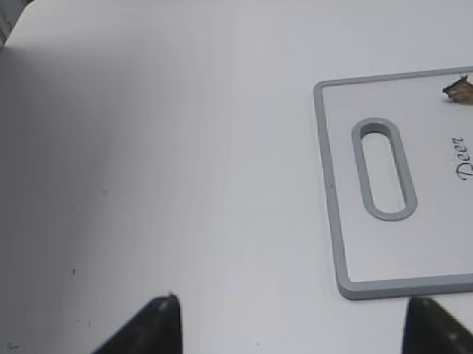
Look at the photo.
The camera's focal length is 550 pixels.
1. Would you say the board seen at (458, 265) is less than 20 centimetres from the gripper's fingertips?
no
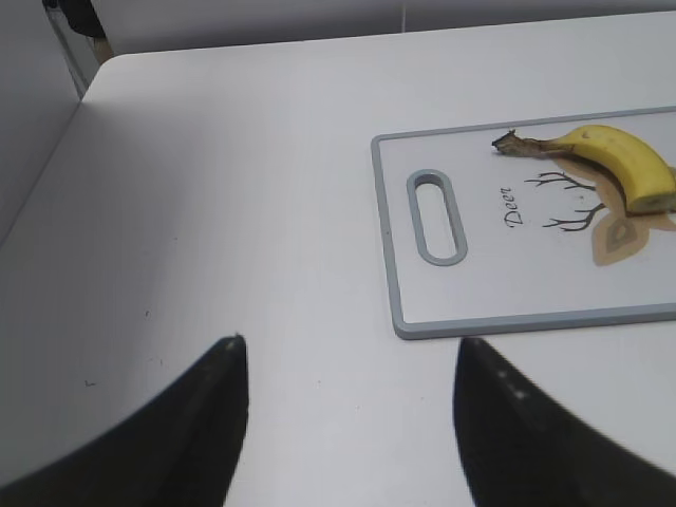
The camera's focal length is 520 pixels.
2. Would you say the board seen at (476, 307) is less than 41 centimetres from the gripper's fingertips?
yes
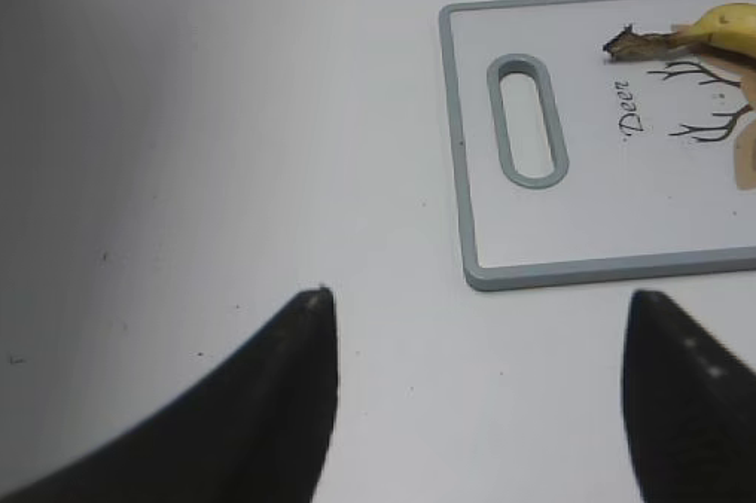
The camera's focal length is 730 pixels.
3. Would you say the cutting board seen at (478, 249) is less than 56 centimetres from the gripper's fingertips?
yes
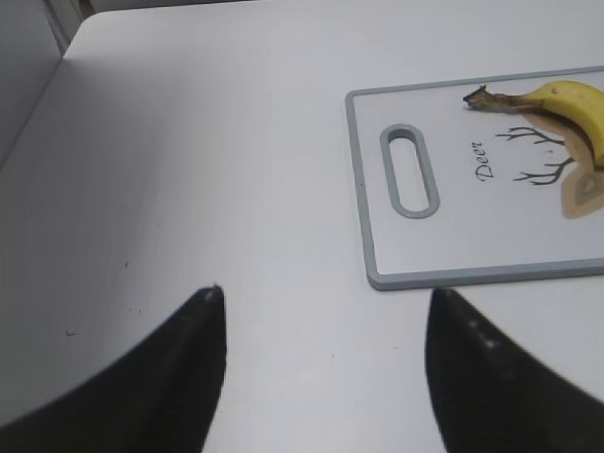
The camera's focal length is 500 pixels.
4. Would you say the board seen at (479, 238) is less than 20 centimetres from the gripper's fingertips?
no
